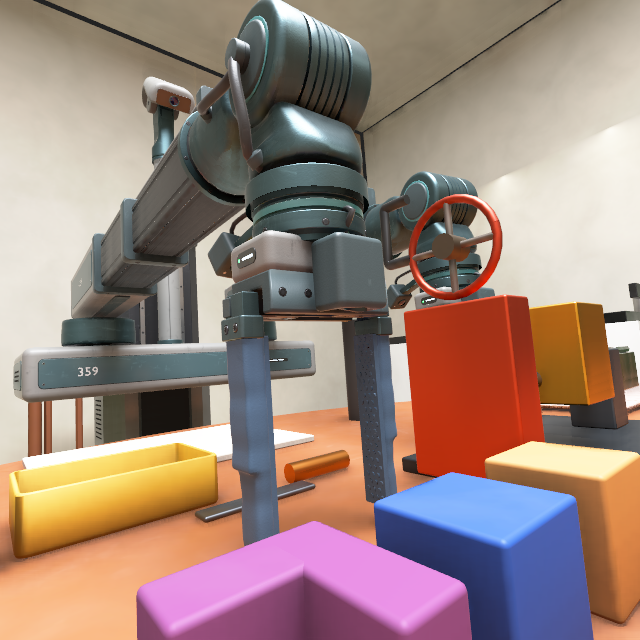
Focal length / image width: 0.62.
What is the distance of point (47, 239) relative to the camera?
2104 mm

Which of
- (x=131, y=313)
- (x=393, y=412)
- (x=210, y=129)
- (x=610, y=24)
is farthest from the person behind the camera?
(x=610, y=24)

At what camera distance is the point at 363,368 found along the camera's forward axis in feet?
0.82

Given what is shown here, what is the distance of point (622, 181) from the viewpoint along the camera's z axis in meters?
2.18

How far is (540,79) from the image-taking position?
2509 millimetres

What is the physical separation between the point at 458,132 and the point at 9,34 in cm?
272.9

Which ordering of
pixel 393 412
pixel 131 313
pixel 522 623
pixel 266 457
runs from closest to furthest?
pixel 522 623 < pixel 266 457 < pixel 393 412 < pixel 131 313

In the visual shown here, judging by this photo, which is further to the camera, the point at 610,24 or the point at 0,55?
the point at 610,24

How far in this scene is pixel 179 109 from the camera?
997 mm

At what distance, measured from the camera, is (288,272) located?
19.7cm

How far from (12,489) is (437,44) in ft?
10.60

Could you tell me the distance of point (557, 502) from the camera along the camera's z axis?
0.12 meters

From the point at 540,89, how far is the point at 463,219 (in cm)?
272.0

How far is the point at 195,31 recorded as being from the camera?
2.44m

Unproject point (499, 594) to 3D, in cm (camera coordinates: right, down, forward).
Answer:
(4.4, 6.8, 10.1)

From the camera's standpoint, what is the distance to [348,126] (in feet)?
0.78

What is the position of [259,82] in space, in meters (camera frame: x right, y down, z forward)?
(-0.031, -0.123, 0.212)

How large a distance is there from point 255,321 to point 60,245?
7.825 ft

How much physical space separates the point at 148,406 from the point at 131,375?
0.27 m

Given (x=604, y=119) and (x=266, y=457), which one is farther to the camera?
(x=604, y=119)

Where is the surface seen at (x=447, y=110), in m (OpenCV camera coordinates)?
(0.940, -1.544, 3.019)

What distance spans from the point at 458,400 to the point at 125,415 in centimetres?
88.7

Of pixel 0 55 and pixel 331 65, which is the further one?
pixel 0 55
